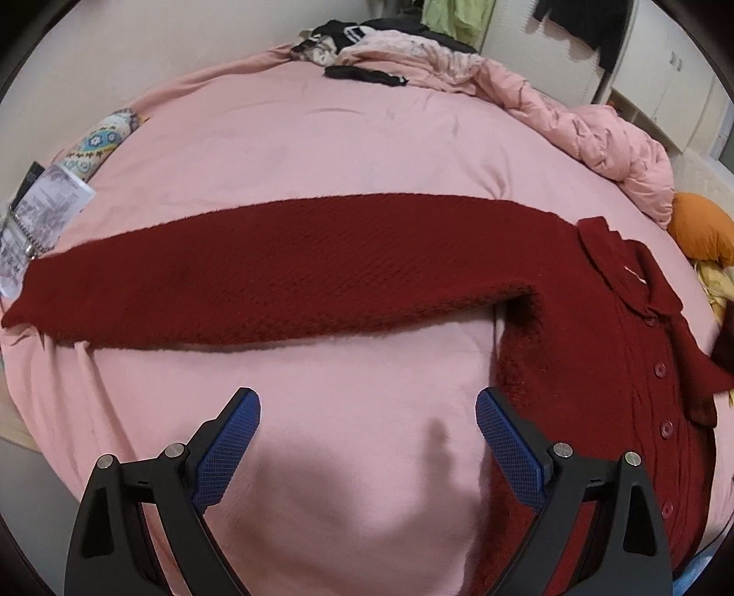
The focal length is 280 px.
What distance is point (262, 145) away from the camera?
0.285 metres

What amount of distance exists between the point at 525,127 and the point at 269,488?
911 mm

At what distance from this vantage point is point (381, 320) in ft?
0.506

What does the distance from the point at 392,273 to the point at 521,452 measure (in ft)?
0.439

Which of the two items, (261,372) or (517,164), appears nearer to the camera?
(261,372)

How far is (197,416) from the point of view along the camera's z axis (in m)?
0.124

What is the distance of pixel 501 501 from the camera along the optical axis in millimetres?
112

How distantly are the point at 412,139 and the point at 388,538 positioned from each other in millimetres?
436

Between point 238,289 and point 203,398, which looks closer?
point 203,398

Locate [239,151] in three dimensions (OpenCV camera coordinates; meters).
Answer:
(-0.152, -0.191, 0.272)

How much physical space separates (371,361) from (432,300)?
1.91 inches

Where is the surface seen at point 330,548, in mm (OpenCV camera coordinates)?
(-16, 110, 96)

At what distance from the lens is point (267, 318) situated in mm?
149

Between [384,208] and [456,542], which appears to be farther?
[384,208]

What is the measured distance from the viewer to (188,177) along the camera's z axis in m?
0.236

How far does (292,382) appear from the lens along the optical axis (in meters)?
0.145

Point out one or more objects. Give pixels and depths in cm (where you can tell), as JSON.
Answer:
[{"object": "pink bedsheet", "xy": [320, 152], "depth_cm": 28.9}, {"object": "crumpled pink quilted blanket", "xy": [597, 133]}, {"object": "printed paper packet", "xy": [42, 220]}, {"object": "round orange cushion", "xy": [702, 230]}]

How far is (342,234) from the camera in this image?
0.639ft
